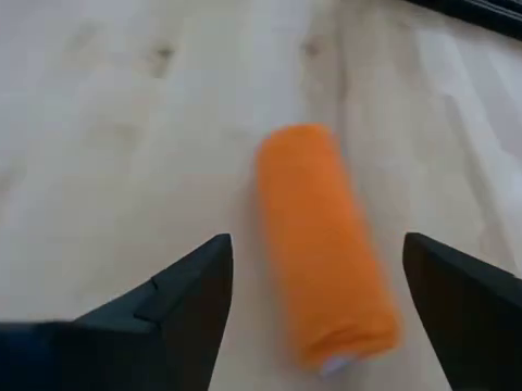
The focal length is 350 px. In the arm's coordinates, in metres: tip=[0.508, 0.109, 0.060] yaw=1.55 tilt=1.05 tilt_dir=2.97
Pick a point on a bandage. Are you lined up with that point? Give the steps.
Bandage: pixel (323, 244)
Going straight down, the gripper lands at: (290, 296)
Offset right in the image ~ 0.011 m
Offset up in the image ~ 0.018 m
Image right, in the arm's axes = (cos(yaw), sin(yaw)) = (cos(1.55), sin(1.55)) = (0.021, 1.000)
Image up, in the arm's axes = (-sin(yaw), cos(yaw)) = (-1.000, 0.021)
Move = offset right * image right + offset up * image up = 0.011 * (0.021, 1.000) + 0.018 * (-1.000, 0.021) = (-0.018, 0.011) m
Target = tip + move = (0.508, 0.109) + (-0.018, 0.011) = (0.490, 0.120) m
Distance to move = sqrt((-0.018)**2 + 0.011**2) = 0.021 m
Lined up (within 0.02 m)? 0.021 >= 0.02, so no
